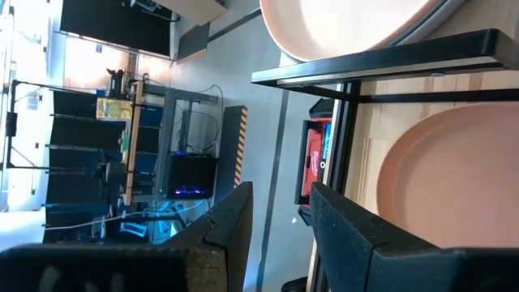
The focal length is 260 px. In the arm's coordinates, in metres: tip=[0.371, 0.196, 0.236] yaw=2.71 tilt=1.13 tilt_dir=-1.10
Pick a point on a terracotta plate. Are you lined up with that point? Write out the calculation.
Terracotta plate: at (448, 187)
Going straight down, the gripper lands at: (509, 203)
Gap right in the image ≈ -0.045 m
Gap up in the image ≈ 0.018 m
Image right, in the arm's axes = (cos(yaw), sin(yaw)) = (cos(2.71), sin(2.71)) = (-0.908, 0.418)
Image up, in the arm's axes = (-sin(yaw), cos(yaw)) = (-0.418, -0.908)
Move = gap right × image right + gap up × image up = -0.045 × (-0.908, 0.418) + 0.018 × (-0.418, -0.908) = (0.033, -0.035) m
Target = tip + move = (0.371, 0.196) + (0.033, -0.035) = (0.404, 0.161) m
Distance to move = √(0.033² + (-0.035)²) = 0.048 m
Lined up (within 0.02 m)? 0.048 ≥ 0.02, so no
